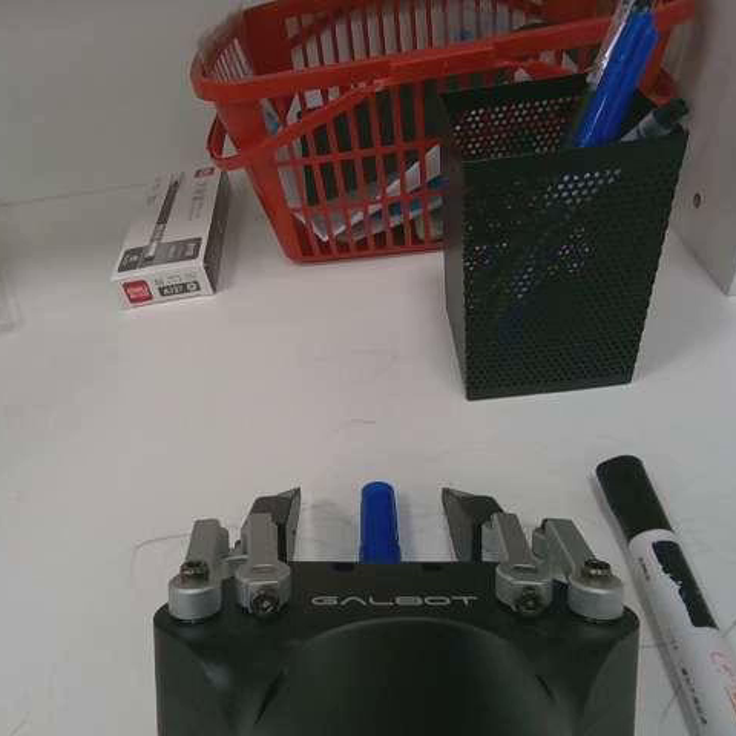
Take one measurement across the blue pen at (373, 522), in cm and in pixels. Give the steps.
Physical size ≈ 1.3 cm
Endpoints: (359, 522), (397, 522)
Apparent size = 397 - 359 = 38 px
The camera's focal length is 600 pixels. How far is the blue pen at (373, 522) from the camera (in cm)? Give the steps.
Distance from the camera = focal length · physical size / apparent size = 600 · 1.3 / 38 = 20.5 cm
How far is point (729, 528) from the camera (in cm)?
20.3
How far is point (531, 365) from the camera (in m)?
0.25
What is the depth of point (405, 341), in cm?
30.2
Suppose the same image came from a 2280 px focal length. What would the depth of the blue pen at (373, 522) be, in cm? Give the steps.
Distance from the camera = focal length · physical size / apparent size = 2280 · 1.3 / 38 = 78.0 cm
